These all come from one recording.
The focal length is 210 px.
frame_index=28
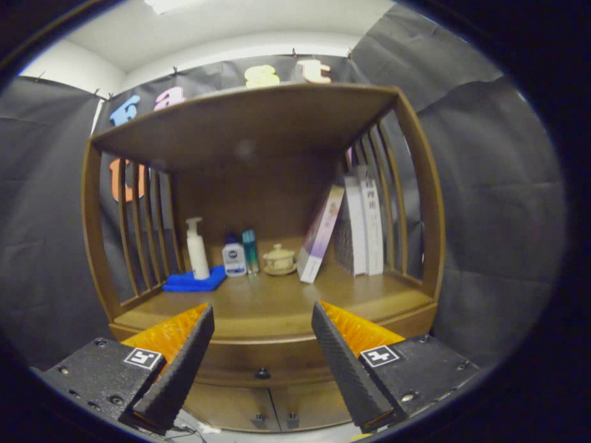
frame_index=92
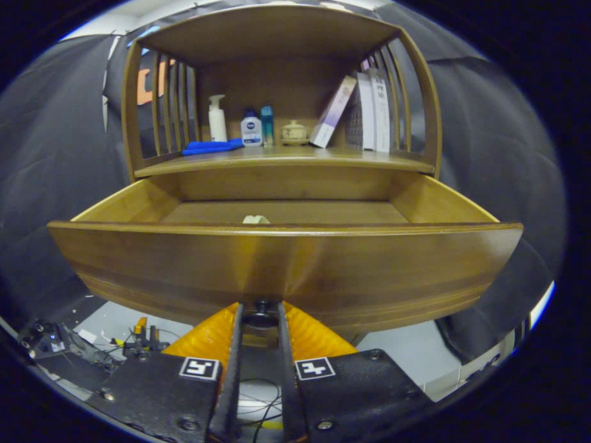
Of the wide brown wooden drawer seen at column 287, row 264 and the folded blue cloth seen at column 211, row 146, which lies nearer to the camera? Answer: The wide brown wooden drawer.
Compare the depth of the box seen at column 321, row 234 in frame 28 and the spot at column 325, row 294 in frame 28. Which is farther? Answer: The box seen at column 321, row 234 in frame 28.
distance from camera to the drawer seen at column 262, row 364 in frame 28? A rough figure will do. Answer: Approx. 21 cm.
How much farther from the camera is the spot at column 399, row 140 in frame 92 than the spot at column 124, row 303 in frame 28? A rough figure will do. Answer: 15 cm.
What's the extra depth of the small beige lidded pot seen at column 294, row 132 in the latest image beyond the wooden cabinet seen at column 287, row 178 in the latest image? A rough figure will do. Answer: Approx. 10 cm.
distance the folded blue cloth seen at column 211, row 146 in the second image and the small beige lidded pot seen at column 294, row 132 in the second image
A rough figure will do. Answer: Approx. 22 cm.
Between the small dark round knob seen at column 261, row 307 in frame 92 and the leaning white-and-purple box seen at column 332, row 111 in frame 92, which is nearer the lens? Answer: The small dark round knob.
